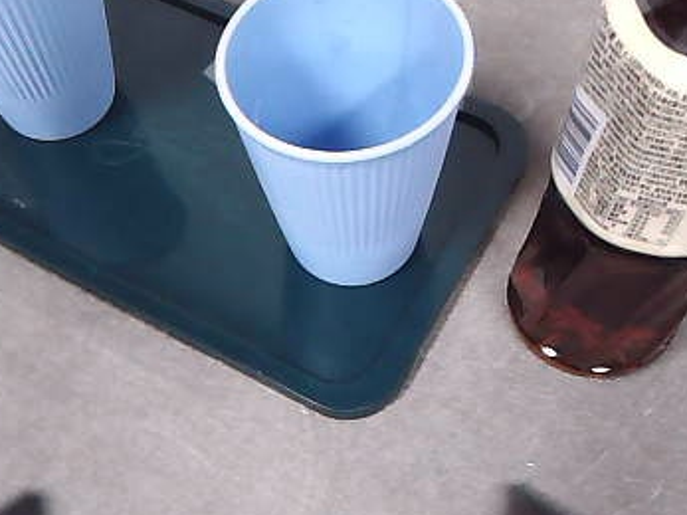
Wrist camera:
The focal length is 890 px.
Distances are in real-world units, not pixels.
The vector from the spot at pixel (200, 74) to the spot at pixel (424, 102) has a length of 14.4cm.
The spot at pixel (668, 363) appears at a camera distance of 35.8cm.
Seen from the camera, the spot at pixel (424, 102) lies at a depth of 33.0cm.
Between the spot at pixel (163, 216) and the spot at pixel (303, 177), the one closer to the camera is the spot at pixel (303, 177).
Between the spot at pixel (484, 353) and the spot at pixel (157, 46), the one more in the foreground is the spot at pixel (484, 353).
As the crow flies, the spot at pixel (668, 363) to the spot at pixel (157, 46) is 27.4cm.
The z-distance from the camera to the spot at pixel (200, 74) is 43.1cm.
